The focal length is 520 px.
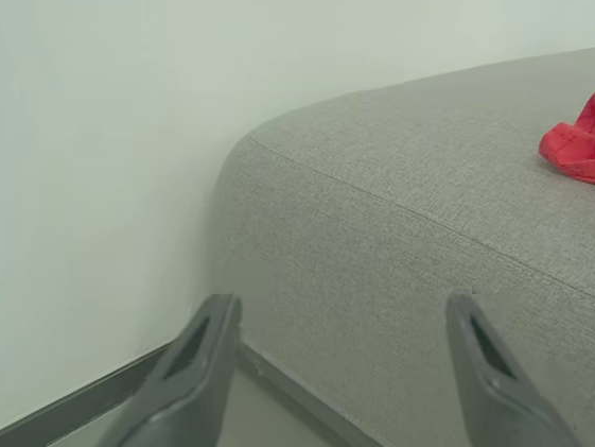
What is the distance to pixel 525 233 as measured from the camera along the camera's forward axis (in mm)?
356

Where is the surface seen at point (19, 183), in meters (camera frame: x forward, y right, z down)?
(0.469, -0.239, -0.034)

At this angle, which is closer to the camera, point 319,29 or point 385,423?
point 385,423

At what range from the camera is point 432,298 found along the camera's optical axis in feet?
1.229

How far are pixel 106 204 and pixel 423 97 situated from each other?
35.3 cm

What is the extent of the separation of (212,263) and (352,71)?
0.323 m

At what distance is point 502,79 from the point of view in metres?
0.699

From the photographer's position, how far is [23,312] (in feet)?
1.680

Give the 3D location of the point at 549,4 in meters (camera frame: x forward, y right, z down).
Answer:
(1.041, 0.506, -0.438)

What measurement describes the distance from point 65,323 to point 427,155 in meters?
0.404

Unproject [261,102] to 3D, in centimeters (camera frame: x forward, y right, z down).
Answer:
(62.5, -3.9, -13.9)

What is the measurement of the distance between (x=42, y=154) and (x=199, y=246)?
0.215m

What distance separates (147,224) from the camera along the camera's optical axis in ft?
1.897

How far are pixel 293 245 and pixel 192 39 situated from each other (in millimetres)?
231

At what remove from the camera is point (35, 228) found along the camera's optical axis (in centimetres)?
49.2

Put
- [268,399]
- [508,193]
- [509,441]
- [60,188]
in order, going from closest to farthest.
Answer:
[509,441] < [508,193] < [60,188] < [268,399]

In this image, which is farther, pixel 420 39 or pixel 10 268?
pixel 420 39

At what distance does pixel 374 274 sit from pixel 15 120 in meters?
0.321

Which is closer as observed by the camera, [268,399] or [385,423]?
[385,423]

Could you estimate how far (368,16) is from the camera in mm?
686

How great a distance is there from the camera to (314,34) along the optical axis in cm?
64.2

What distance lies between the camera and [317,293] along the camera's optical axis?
0.457 metres

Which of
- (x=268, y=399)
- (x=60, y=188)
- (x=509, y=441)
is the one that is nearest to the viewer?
(x=509, y=441)
